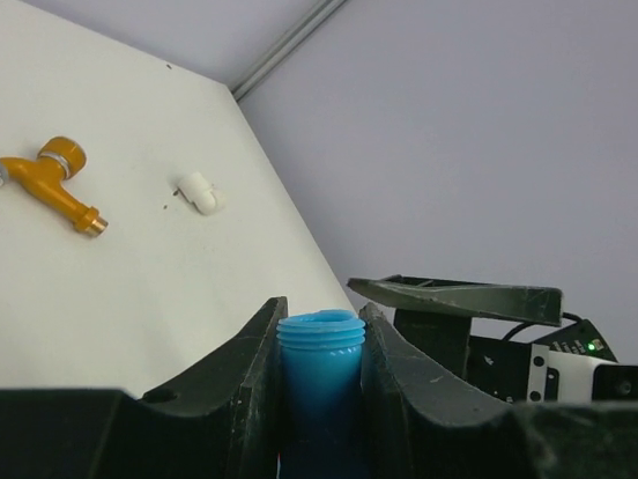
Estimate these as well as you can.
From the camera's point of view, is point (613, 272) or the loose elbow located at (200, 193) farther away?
point (613, 272)
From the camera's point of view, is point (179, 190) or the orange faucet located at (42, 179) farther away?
point (179, 190)
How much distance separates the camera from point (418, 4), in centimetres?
about 83 centimetres
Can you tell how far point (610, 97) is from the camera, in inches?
about 28 inches
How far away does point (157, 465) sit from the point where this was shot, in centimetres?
about 4 centimetres
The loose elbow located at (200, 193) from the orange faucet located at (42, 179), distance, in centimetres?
about 22 centimetres
